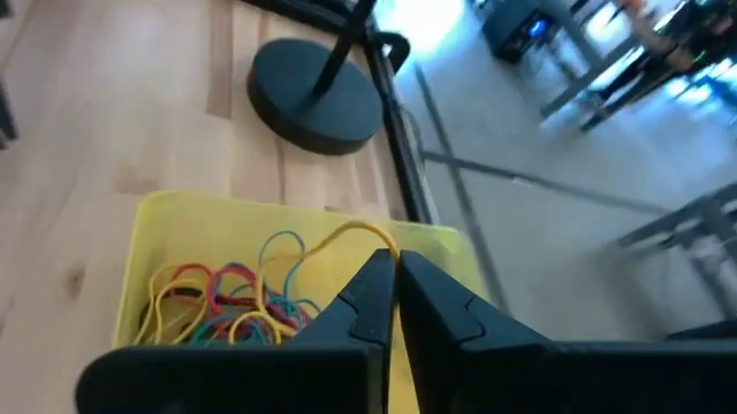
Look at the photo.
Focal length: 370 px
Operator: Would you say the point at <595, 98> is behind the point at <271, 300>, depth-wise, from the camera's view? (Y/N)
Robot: Y.
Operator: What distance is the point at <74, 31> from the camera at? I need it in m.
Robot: 0.33
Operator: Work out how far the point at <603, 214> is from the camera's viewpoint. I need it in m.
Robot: 2.60
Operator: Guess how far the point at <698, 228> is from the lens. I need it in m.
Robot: 2.33
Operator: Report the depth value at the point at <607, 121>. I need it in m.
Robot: 3.71
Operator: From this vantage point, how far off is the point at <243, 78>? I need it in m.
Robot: 0.40
